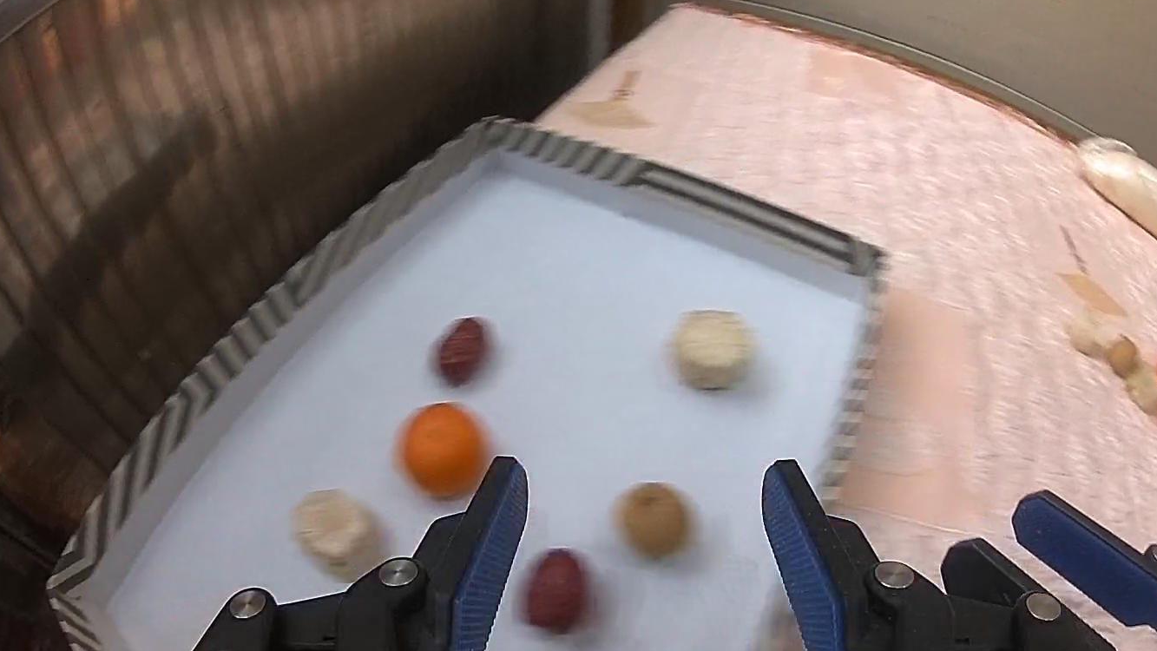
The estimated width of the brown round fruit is 23 mm.
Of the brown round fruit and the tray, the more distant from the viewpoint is the tray.
